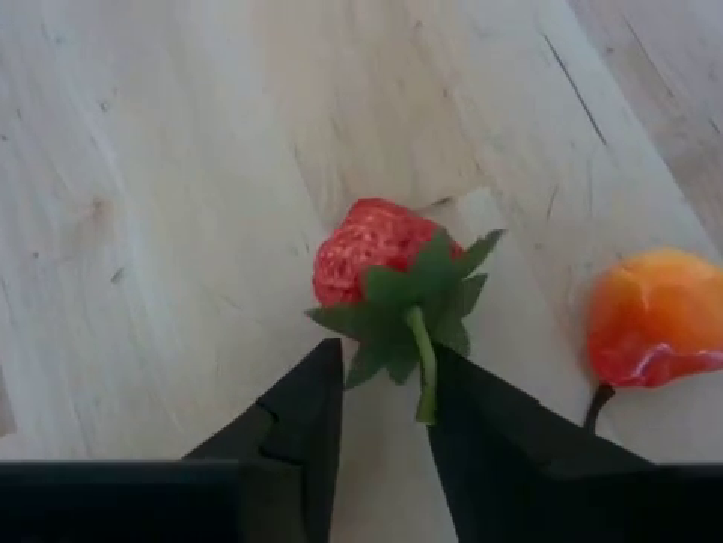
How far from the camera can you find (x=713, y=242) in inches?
5.01

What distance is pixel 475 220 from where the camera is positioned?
12.6 cm

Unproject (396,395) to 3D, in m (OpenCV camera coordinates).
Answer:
(0.008, 0.029, 0.116)

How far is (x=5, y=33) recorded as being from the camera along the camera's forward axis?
0.134m

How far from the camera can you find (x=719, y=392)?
0.119 metres

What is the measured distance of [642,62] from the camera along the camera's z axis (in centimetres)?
13.8

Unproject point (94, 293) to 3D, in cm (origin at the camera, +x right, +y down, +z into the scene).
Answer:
(-6.7, 0.5, 11.9)

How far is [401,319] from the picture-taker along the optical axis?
0.323 ft

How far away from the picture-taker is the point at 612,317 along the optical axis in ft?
0.353

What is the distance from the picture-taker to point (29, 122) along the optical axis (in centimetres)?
12.8

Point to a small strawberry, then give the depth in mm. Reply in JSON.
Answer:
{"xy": [377, 258], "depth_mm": 99}

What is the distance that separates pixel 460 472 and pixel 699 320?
0.187 ft

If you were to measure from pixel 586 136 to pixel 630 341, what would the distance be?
58 mm

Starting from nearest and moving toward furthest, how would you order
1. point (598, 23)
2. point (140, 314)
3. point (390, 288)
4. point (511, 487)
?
point (511, 487)
point (390, 288)
point (140, 314)
point (598, 23)

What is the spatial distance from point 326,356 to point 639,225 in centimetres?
8.9

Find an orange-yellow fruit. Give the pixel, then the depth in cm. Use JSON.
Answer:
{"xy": [668, 319], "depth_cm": 9.9}

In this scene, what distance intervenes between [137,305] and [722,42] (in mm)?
173

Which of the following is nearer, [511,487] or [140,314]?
[511,487]

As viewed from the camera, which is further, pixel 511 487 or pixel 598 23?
pixel 598 23
